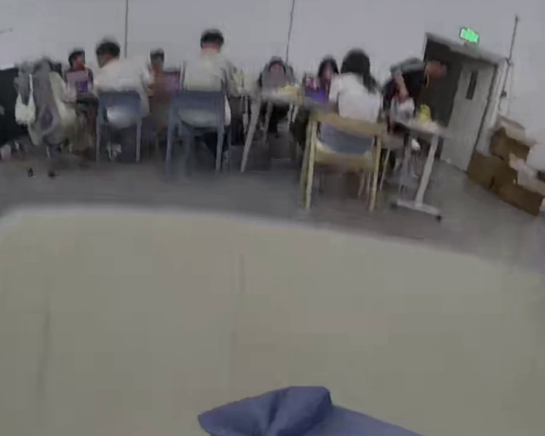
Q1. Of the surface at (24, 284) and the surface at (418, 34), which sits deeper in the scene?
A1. The surface at (418, 34), by depth.

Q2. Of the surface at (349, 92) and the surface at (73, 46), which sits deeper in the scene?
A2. The surface at (73, 46), by depth.

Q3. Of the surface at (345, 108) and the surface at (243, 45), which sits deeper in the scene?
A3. The surface at (243, 45), by depth.

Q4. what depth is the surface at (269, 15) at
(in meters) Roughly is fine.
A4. Approximately 4.9m.

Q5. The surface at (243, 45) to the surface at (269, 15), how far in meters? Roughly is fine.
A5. Close to 0.6m.

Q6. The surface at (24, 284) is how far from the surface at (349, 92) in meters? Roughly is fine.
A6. It's about 2.3m.

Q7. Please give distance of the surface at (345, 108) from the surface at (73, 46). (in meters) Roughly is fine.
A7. Just about 5.1m.

